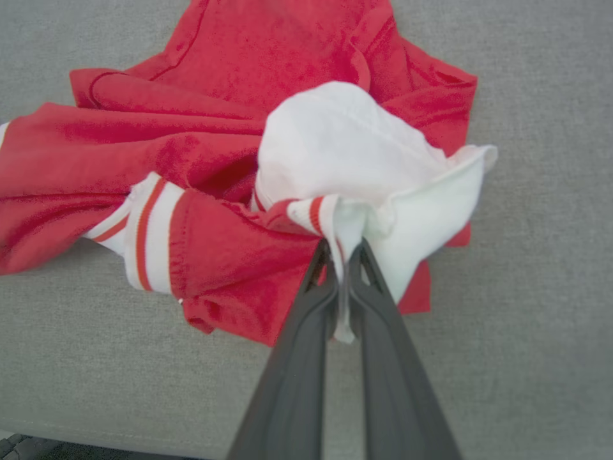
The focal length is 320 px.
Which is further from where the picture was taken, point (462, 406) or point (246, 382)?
point (246, 382)

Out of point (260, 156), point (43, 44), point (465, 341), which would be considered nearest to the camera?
point (260, 156)

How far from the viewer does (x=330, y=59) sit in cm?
18.3

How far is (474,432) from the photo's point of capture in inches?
5.76

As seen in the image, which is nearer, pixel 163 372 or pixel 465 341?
pixel 465 341

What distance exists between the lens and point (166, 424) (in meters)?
0.18

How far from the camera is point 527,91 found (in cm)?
16.1

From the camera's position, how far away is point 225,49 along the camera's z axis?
7.90 inches

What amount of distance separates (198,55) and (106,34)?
0.09 m

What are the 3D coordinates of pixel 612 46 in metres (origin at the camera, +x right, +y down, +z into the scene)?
(0.177, -0.107, 0.156)

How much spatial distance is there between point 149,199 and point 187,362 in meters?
0.10

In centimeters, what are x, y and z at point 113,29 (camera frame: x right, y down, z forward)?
(-14.2, -14.8, 23.6)

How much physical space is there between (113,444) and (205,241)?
15.7 cm

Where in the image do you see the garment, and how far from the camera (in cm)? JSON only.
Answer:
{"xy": [225, 160], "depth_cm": 16.0}

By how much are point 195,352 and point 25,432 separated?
5.34 inches

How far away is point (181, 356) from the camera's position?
18.4 centimetres

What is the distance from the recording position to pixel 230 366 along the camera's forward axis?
177mm

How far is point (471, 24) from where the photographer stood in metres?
0.18
